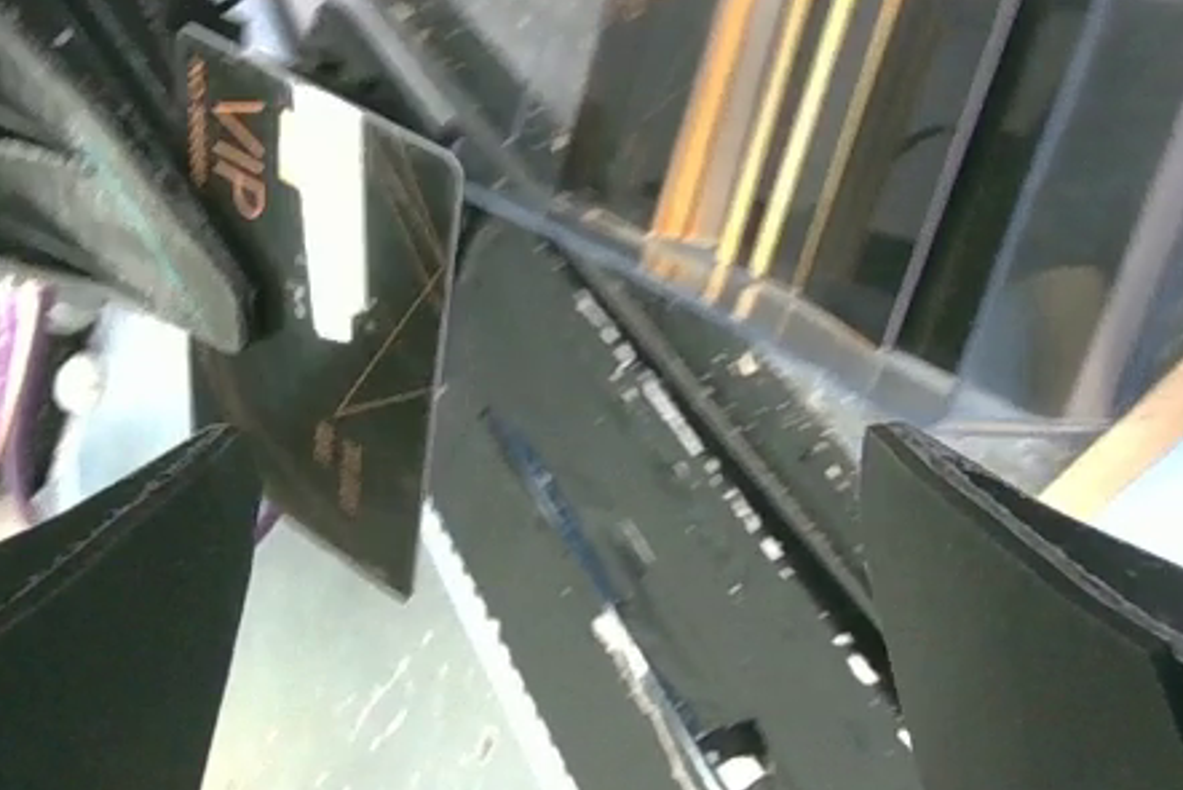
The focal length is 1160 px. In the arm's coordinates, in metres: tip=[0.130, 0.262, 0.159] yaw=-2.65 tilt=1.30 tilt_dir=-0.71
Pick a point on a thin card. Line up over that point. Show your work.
Thin card: pixel (333, 194)
Going straight down, the gripper lands at: (1136, 496)
Error right in the image: about -0.022 m
Error up in the image: about 0.036 m
Image right, in the arm's axes = (cos(yaw), sin(yaw)) = (cos(-2.65), sin(-2.65)) = (-0.882, -0.472)
Image up, in the arm's axes = (-sin(yaw), cos(yaw)) = (0.472, -0.882)
Move = error right * image right + error up * image up = -0.022 * (-0.882, -0.472) + 0.036 * (0.472, -0.882) = (0.036, -0.021) m
Goal = tip + move = (0.130, 0.262) + (0.036, -0.021) = (0.166, 0.241) m
Length of the move = sqrt(0.036^2 + (-0.021)^2) = 0.042 m
Already lined up (within 0.02 m)? 0.042 >= 0.02, so no
